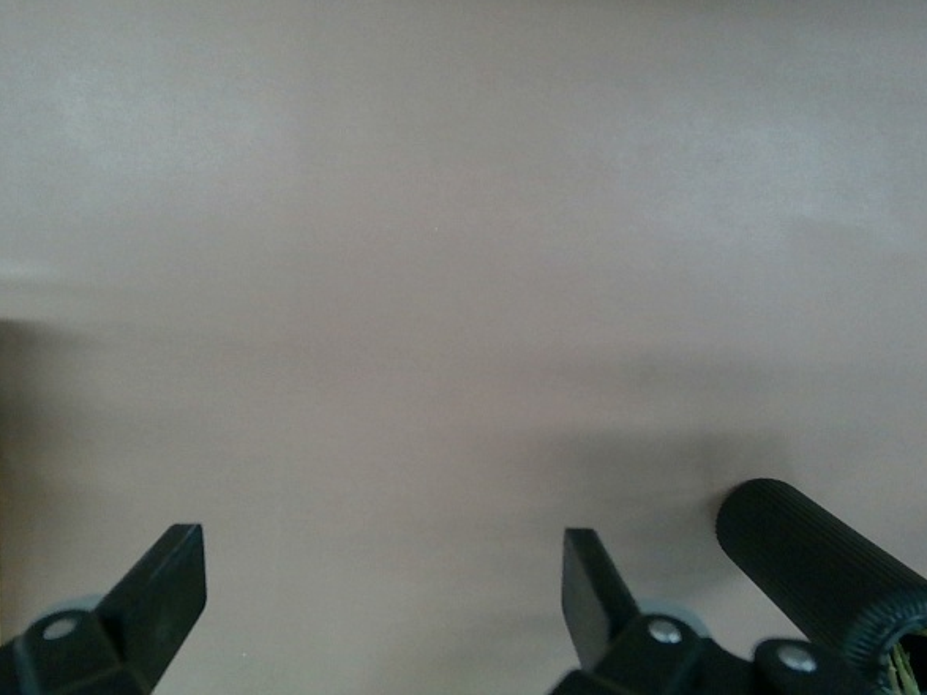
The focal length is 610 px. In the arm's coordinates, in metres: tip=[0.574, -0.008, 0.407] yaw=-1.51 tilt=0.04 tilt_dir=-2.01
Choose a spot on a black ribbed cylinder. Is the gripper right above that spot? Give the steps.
Black ribbed cylinder: at (853, 599)
Spot straight below the gripper: (398, 324)
Offset right in the image ≈ 0.329 m
Offset up in the image ≈ -0.187 m
Image right, in the arm's axes = (cos(yaw), sin(yaw)) = (cos(-1.51), sin(-1.51)) = (0.061, -0.998)
Image up, in the arm's axes = (-sin(yaw), cos(yaw)) = (0.998, 0.061)
Move = offset right × image right + offset up × image up = 0.329 × (0.061, -0.998) + (-0.187) × (0.998, 0.061) = (-0.167, -0.340) m
New position = tip + move = (0.574, -0.008) + (-0.167, -0.340) = (0.407, -0.348) m
Distance to move = √((-0.167)² + (-0.340)²) = 0.379 m
Lined up (within 0.02 m)? 0.379 ≥ 0.02, so no
